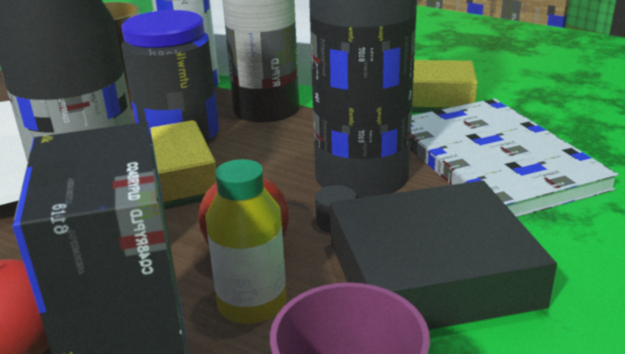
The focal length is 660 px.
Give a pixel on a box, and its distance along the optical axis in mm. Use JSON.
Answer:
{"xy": [444, 252], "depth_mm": 449}

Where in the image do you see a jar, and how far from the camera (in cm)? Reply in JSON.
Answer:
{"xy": [170, 69], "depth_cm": 62.8}

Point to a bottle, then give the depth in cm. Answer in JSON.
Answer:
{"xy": [245, 245], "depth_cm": 42.1}

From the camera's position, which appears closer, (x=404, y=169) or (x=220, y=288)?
(x=220, y=288)

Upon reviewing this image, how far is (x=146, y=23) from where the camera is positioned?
64.1cm

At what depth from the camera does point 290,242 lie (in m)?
0.53

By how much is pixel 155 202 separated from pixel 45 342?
18.0 cm

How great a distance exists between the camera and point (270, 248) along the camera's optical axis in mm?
431

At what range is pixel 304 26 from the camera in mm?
1005

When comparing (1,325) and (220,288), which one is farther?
(220,288)

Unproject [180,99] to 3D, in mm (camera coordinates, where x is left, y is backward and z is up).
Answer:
(128, -645, 75)

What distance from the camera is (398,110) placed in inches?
21.89

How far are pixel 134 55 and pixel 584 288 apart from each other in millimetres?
438

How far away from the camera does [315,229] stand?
54.8 cm

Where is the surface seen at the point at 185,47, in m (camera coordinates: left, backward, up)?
(0.120, -0.628, 0.122)

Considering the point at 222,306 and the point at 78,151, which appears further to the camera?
the point at 222,306

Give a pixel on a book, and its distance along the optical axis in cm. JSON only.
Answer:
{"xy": [507, 156], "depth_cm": 61.2}

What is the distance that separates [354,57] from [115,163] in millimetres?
254

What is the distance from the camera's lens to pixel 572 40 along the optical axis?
0.93 meters

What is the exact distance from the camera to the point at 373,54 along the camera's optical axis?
521 mm

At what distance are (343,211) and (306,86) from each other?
34.9 centimetres
